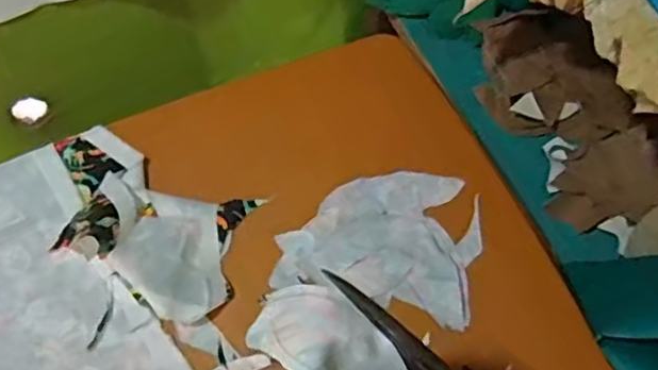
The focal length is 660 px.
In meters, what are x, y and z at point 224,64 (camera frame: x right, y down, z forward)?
(-0.170, -0.195, 1.065)

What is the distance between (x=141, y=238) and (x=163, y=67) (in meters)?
0.509

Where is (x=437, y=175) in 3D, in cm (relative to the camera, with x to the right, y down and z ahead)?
(9.9, -0.8, 61.1)

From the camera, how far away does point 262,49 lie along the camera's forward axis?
41.94 inches

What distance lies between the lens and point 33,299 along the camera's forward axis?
572mm

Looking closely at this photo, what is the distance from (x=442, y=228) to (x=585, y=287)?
0.589 feet

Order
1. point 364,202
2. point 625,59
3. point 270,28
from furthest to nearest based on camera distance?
point 270,28 > point 364,202 > point 625,59

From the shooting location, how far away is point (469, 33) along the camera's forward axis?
0.771 metres

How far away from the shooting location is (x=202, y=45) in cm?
102.2

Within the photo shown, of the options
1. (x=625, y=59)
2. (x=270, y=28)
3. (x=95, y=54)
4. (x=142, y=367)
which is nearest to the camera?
(x=625, y=59)

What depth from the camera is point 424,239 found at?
0.587 metres

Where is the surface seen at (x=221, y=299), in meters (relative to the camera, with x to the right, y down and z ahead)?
(-0.091, 0.097, 0.560)

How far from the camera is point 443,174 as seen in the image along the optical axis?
0.617 meters

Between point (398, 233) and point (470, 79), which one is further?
point (470, 79)

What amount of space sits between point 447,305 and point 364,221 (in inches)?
4.01

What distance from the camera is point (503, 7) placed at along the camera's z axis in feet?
2.539

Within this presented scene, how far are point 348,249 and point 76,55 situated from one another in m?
0.557

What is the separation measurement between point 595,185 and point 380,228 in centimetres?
26.8

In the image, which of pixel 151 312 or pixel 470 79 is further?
pixel 470 79

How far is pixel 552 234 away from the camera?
69.3cm

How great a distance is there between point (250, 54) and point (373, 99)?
1.593ft

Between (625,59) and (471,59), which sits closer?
(625,59)

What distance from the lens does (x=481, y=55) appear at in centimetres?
76.9
